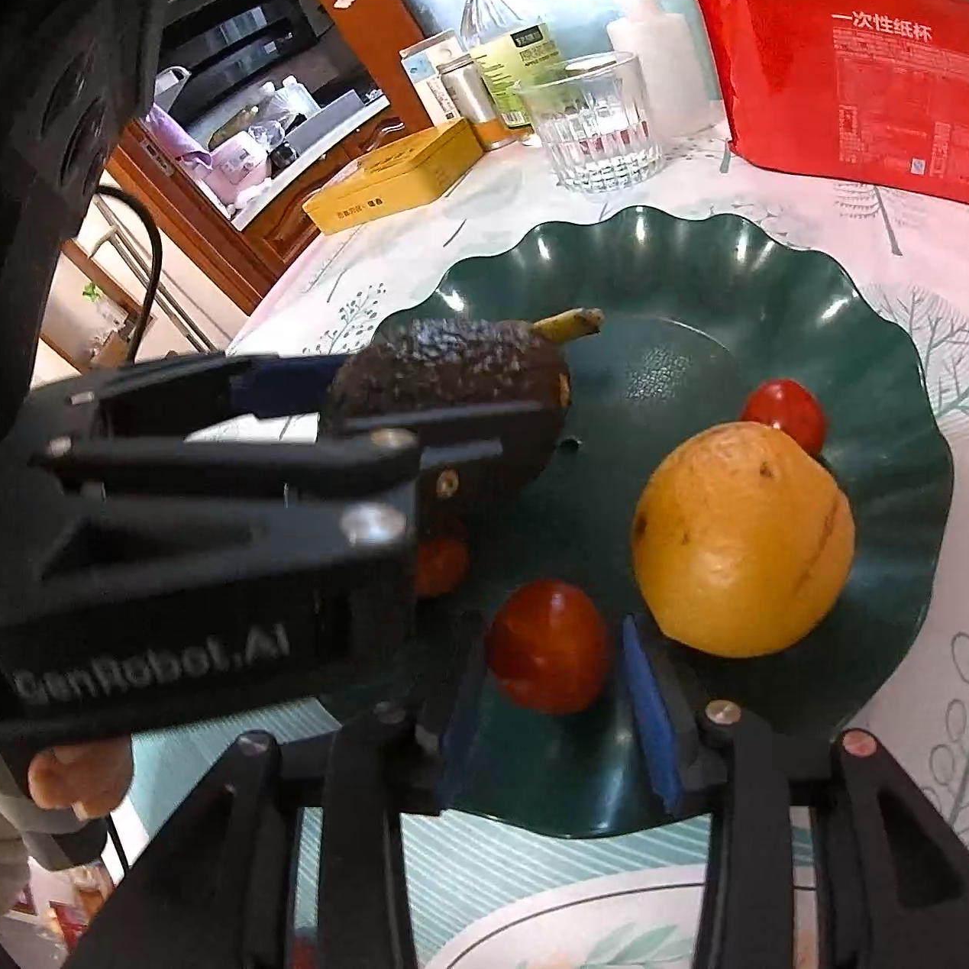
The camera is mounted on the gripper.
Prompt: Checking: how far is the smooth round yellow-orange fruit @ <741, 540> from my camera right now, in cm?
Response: 8.7 cm.

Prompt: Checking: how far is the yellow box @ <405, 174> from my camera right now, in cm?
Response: 31.5 cm.

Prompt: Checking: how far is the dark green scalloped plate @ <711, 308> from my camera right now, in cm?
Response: 16.8 cm.

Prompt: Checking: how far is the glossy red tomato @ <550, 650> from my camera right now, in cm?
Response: 10.5 cm.

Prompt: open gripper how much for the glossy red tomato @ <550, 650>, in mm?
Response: 31 mm.

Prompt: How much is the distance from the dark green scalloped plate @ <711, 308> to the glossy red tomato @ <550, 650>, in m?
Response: 0.143 m.

